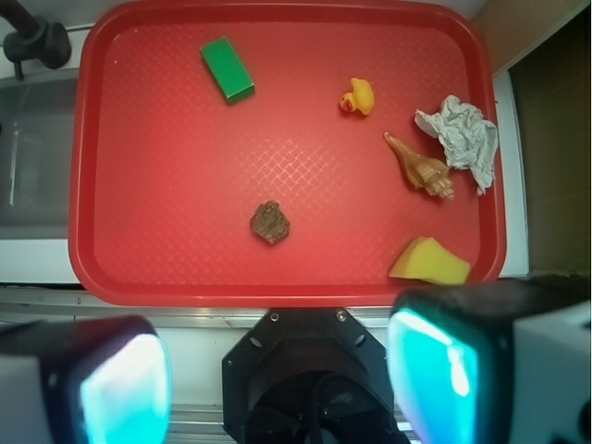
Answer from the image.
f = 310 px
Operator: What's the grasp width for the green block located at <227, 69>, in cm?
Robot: about 3.1cm
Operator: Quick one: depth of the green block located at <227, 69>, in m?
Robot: about 0.294m
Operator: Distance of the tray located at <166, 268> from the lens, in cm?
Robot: about 28.9cm
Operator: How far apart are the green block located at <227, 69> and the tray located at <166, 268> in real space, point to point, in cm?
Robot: about 20.2cm
